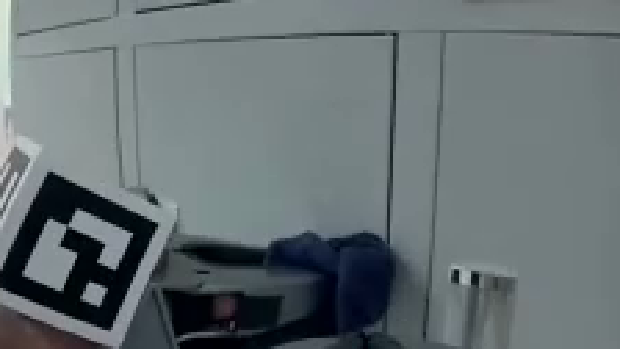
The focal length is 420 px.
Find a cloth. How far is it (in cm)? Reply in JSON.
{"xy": [358, 264], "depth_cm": 26.0}
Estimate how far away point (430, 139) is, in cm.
26.0
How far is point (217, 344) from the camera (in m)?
0.209
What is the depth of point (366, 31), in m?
0.269
